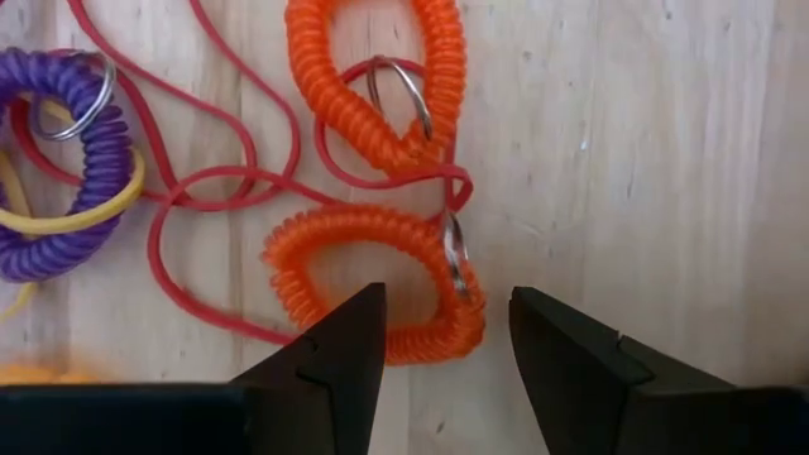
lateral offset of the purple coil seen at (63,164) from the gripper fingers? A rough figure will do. I'd say 9 cm left.
